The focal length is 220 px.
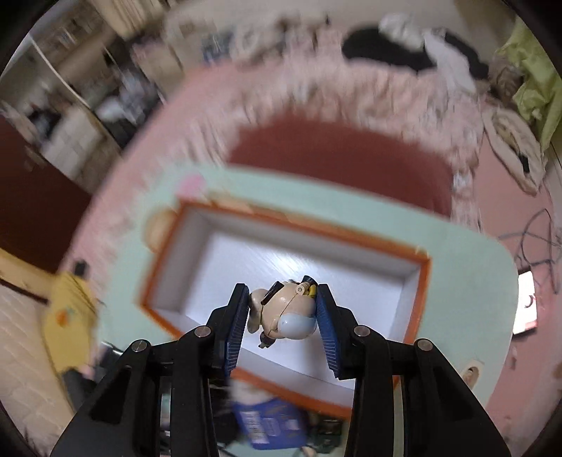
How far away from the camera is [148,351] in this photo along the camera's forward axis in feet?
0.211

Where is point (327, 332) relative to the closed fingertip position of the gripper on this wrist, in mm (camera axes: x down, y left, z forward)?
(5, -20, -44)

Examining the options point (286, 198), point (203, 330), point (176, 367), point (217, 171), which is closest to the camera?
point (176, 367)

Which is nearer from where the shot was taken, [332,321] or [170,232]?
[332,321]

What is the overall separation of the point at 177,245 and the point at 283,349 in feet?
0.500

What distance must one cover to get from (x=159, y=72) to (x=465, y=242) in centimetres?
158.2

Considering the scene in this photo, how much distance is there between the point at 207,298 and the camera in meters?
0.217

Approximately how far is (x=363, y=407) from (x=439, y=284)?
187 millimetres

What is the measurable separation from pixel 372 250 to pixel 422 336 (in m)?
0.106

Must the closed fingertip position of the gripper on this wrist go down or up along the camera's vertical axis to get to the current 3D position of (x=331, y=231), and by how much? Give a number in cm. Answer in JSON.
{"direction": "up", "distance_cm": 3.9}

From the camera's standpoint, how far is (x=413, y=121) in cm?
32.6

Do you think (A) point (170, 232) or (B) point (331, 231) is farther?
(A) point (170, 232)

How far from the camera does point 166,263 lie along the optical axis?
20.6cm

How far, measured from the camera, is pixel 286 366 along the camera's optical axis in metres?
0.177

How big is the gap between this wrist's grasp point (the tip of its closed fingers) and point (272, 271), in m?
0.084

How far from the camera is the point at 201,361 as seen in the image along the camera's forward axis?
2.54 inches

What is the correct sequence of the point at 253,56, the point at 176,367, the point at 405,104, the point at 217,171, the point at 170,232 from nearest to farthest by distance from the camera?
the point at 176,367 → the point at 170,232 → the point at 217,171 → the point at 405,104 → the point at 253,56

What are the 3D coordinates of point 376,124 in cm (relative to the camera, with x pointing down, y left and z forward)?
(-21.2, -18.6, 34.7)

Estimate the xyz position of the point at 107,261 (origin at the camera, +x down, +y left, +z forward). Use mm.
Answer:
(43, 294, 281)

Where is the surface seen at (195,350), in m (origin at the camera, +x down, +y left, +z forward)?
(0.041, 0.030, 0.066)

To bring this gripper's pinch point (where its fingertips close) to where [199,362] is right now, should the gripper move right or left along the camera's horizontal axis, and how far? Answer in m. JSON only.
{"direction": "left", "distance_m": 0.029}

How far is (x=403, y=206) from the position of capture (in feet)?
0.678

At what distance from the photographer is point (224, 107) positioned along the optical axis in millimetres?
486

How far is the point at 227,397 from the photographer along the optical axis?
0.173 m

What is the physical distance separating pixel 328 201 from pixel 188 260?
0.554 feet

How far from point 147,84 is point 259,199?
152.6 centimetres

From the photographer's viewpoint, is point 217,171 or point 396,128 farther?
point 396,128
